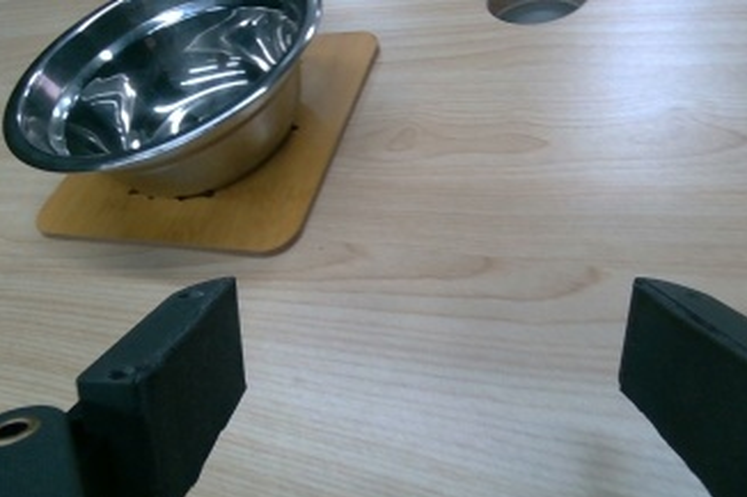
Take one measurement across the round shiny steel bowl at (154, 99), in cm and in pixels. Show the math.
Physical size ≈ 11.9 cm
Edges: (10, 98), (299, 98)
Apparent size = 299 - 10 = 289 px
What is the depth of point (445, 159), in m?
0.20
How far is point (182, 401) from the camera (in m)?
0.07
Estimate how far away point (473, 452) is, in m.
0.14
